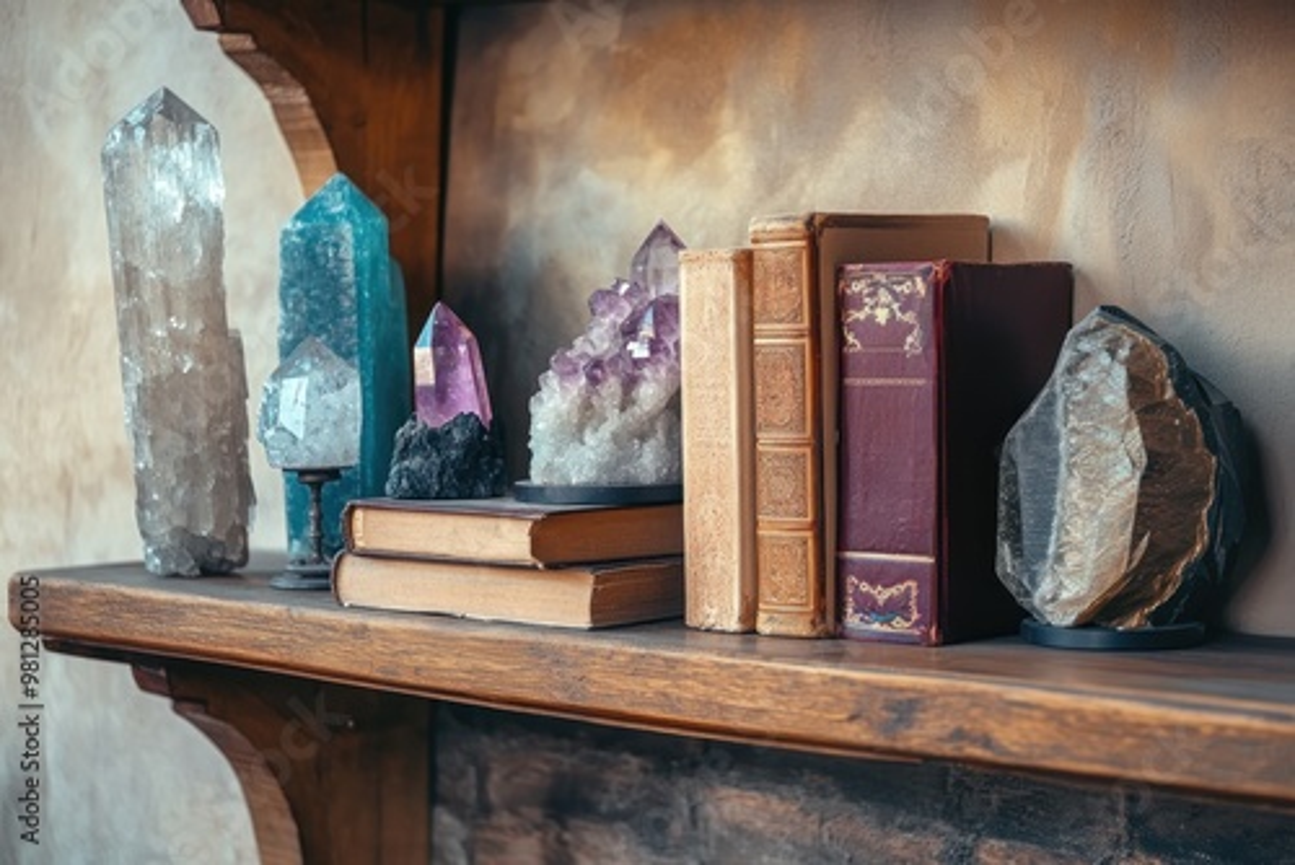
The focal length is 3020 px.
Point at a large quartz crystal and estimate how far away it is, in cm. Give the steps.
Pixel: (180, 337)
Opposite edges: (154, 94), (200, 571)
Apparent size = sqrt((200 - 154)**2 + (571 - 94)**2) = 479 px
Actual size ~ 27.4 cm
Depth = focal length * actual size / apparent size = 3020 * 27.4 / 479 = 172.8 cm
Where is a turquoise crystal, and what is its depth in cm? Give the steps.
Pixel: (350, 327)
Opposite edges: (340, 174), (340, 547)
Apparent size = 547 - 174 = 373 px
Actual size ~ 21.2 cm
Depth = focal length * actual size / apparent size = 3020 * 21.2 / 373 = 171.6 cm
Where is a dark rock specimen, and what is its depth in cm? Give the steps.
Pixel: (1120, 485)
Opposite edges: (1107, 625), (1135, 319)
Apparent size = sqrt((1135 - 1107)**2 + (625 - 319)**2) = 307 px
Actual size ~ 14.6 cm
Depth = focal length * actual size / apparent size = 3020 * 14.6 / 307 = 143.6 cm
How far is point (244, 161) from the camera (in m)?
1.993
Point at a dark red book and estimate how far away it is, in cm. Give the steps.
Pixel: (933, 436)
Opposite edges: (902, 640), (962, 262)
Apparent size = sqrt((962 - 902)**2 + (640 - 262)**2) = 383 px
Actual size ~ 18.6 cm
Depth = focal length * actual size / apparent size = 3020 * 18.6 / 383 = 146.7 cm
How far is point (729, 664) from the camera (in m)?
1.436
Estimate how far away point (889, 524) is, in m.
1.472
